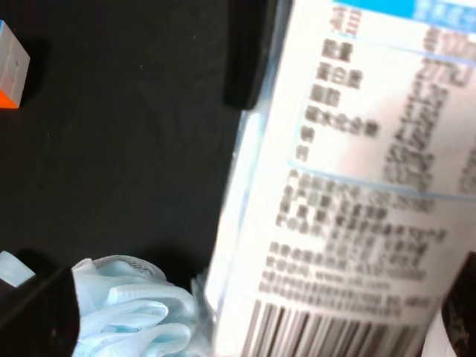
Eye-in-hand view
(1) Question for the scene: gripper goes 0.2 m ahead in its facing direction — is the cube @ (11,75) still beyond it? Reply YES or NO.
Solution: YES
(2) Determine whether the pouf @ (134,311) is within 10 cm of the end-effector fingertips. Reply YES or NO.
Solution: NO
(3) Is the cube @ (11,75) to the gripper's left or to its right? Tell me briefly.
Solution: To reach the cube @ (11,75), the hand has to go left.
